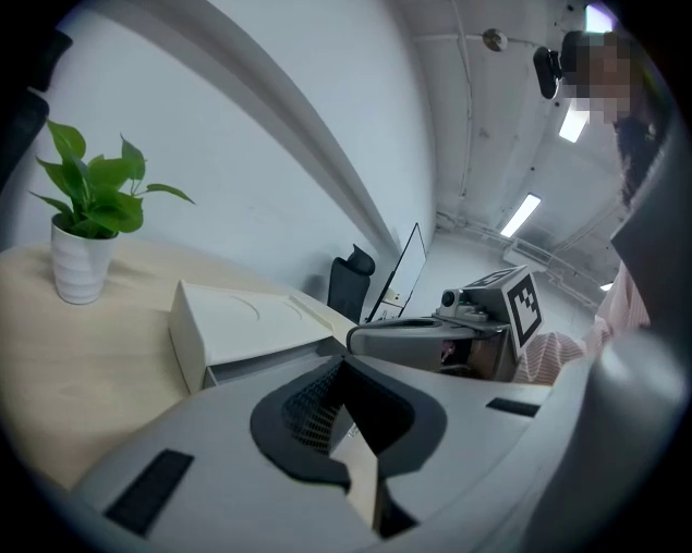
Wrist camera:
Prompt: Looking at this photo, is the box at pixel 242,335 or the surface at 359,204 farther from where the picture was taken?
Response: the surface at 359,204

Prompt: Depth reading at the surface at 397,231, in cm? Round it. Don't use digits.
Response: one hundred seventy centimetres

Prompt: The surface at 471,148 to the box at pixel 242,335, how far, in cm? Round it. Don't use digits.
Response: two hundred ninety-five centimetres

Prompt: is the surface at 419,263 behind the surface at 263,184 depth-wise
(Y/N)
Response: Y

Prompt: Which is nearer to the camera, would you say: the surface at 383,349 or the surface at 471,148?
Response: the surface at 383,349

Prompt: Estimate, in the real 3D scene, the distance from the surface at 397,231 to the surface at 383,349. In cm, please. Round it. Don't use digits.
Response: one hundred seventy-four centimetres

